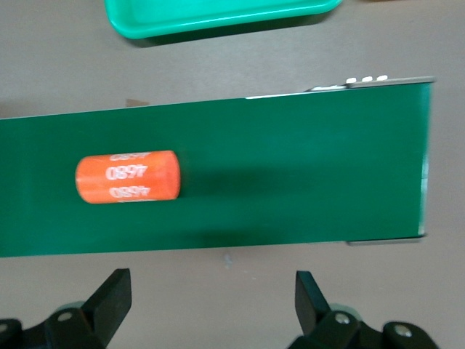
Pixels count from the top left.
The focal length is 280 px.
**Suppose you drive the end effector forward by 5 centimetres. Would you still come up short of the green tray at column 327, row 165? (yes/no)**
yes

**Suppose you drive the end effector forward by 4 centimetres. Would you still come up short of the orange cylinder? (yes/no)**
yes

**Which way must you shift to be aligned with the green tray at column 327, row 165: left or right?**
right

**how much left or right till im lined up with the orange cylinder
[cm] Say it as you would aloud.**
left: six centimetres

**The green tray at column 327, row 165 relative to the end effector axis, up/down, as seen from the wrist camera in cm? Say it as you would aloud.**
up: six centimetres

